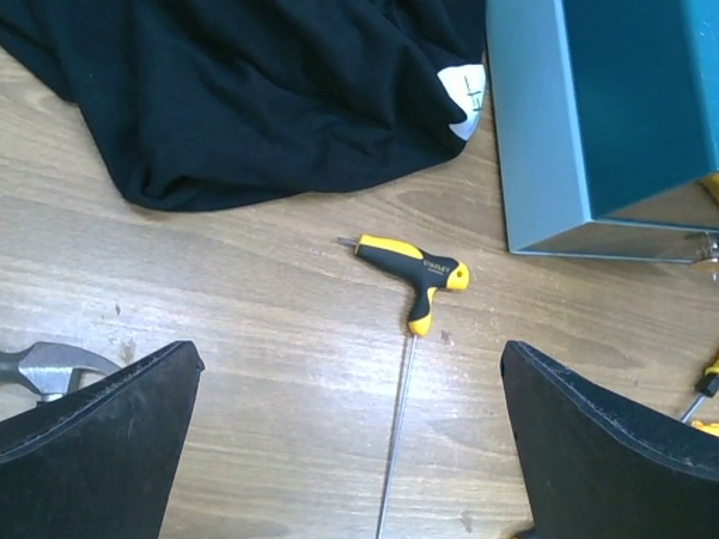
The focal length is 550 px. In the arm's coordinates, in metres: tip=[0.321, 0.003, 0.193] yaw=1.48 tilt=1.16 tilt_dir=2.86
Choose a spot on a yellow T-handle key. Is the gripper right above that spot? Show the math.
Yellow T-handle key: pixel (429, 273)
Going straight down, the gripper lands at: (235, 388)
Gap right in the image: about 0.115 m
Gap up in the image: about 0.073 m
Image right, in the arm's axes = (cos(yaw), sin(yaw)) = (cos(1.48), sin(1.48)) = (0.091, 0.996)
Image up, in the arm's axes = (-sin(yaw), cos(yaw)) = (-0.996, 0.091)
Move = gap right * image right + gap up * image up = 0.115 * (0.091, 0.996) + 0.073 * (-0.996, 0.091) = (-0.062, 0.121) m
New position = tip + move = (0.321, 0.003) + (-0.062, 0.121) = (0.259, 0.124) m
Distance to move = sqrt((-0.062)^2 + 0.121^2) = 0.136 m
Lined up (within 0.02 m)? 0.136 >= 0.02, so no
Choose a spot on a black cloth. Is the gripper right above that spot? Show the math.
Black cloth: pixel (239, 72)
Going straight down, the gripper lands at: (235, 388)
Gap right in the image: about -0.015 m
Gap up in the image: about 0.170 m
Image right, in the arm's axes = (cos(yaw), sin(yaw)) = (cos(1.48), sin(1.48)) = (0.091, 0.996)
Image up, in the arm's axes = (-sin(yaw), cos(yaw)) = (-0.996, 0.091)
Move = gap right * image right + gap up * image up = -0.015 * (0.091, 0.996) + 0.170 * (-0.996, 0.091) = (-0.171, 0.001) m
New position = tip + move = (0.321, 0.003) + (-0.171, 0.001) = (0.150, 0.004) m
Distance to move = sqrt((-0.171)^2 + 0.001^2) = 0.171 m
Lined up (within 0.02 m)? 0.171 >= 0.02, so no
